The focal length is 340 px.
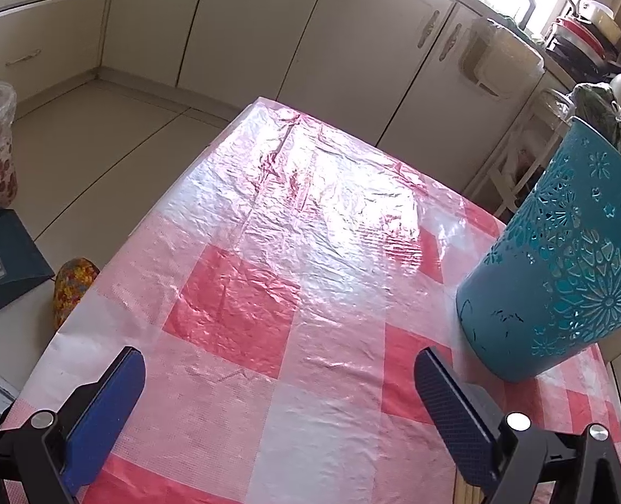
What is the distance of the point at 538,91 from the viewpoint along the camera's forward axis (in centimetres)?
81.5

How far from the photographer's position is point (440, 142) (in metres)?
1.029

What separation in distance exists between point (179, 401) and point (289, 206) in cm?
14.0

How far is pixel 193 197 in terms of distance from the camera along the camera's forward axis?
0.179 meters

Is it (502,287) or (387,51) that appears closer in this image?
(502,287)

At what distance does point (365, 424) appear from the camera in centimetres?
13.9

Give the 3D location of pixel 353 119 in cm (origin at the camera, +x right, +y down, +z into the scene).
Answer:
(14.8, -43.5, 104.1)

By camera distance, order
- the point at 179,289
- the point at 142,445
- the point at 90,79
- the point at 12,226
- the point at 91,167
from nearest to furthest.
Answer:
1. the point at 142,445
2. the point at 179,289
3. the point at 12,226
4. the point at 91,167
5. the point at 90,79

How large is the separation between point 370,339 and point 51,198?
0.801 m

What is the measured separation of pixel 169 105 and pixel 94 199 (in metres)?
0.562

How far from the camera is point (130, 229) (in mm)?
672

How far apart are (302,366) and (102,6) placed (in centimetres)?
131.6

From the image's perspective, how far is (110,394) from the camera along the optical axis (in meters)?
0.078

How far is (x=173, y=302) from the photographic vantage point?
0.137 m

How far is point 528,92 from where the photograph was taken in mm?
836

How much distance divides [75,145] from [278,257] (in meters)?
0.922

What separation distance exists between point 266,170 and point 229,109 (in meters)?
0.989

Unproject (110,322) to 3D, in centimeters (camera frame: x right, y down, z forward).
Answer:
(-8.0, 2.9, 11.6)

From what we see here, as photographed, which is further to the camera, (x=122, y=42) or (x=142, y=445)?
(x=122, y=42)

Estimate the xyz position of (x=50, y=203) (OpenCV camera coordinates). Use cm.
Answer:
(-60.1, -11.7, 60.8)

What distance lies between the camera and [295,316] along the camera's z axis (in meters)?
0.163

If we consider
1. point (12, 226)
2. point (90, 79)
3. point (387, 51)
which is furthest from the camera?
point (90, 79)

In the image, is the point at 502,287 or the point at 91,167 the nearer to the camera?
the point at 502,287
